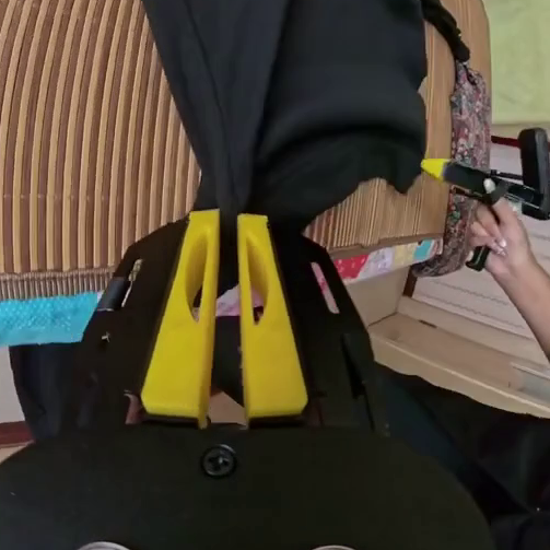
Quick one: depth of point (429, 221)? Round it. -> 51 cm
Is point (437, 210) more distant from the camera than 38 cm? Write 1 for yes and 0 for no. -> 1
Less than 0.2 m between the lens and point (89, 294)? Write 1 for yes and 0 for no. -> 1
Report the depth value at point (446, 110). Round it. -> 46 cm
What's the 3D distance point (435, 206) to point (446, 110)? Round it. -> 18 cm
